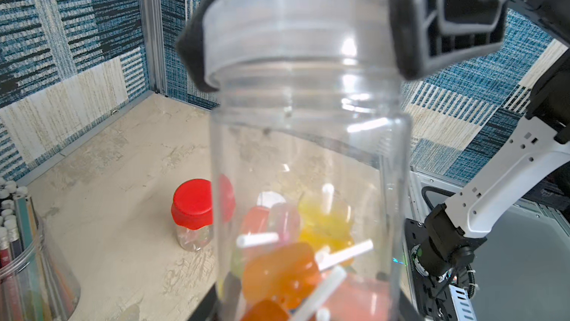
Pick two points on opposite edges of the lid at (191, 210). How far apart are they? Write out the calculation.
Physical span ≈ 6.9 cm
Edges: (190, 180), (192, 229)
Span in the image = sqrt((192 - 190)^2 + (229 - 180)^2) = 49 px
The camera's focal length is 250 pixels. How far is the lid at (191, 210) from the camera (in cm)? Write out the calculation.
Distance = focal length * physical span / span in the image = 250 * 6.9 / 49 = 35.2 cm
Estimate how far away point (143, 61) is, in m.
0.679
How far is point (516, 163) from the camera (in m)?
0.354
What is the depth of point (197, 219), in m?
0.365
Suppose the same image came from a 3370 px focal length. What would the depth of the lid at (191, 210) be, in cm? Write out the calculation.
Distance = focal length * physical span / span in the image = 3370 * 6.9 / 49 = 474.6 cm
